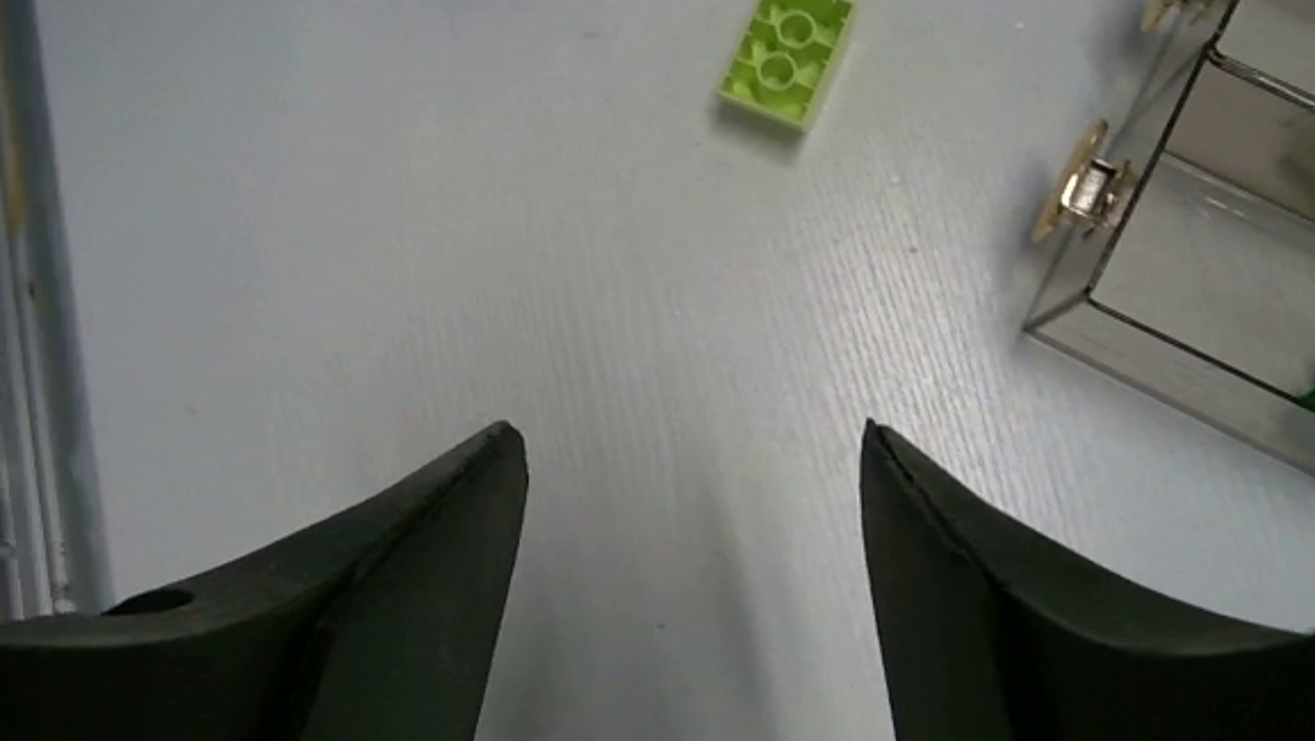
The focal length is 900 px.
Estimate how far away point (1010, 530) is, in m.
0.100
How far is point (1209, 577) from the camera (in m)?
0.283
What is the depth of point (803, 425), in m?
0.298
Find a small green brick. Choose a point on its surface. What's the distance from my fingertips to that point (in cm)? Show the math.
Where the fingertips would meet: at (692, 445), depth ≈ 14.9 cm
Small green brick: at (791, 46), depth ≈ 29.5 cm
Ahead = object depth - fingertip depth = 29.5 - 14.9 = 14.6 cm
Right of the fingertips ≈ 2.7 cm
Down from the fingertips ≈ -11.6 cm
Straight-line distance = √(ahead² + right² + down²) = √(14.6² + 2.7² + (-11.6)²) = 18.8 cm
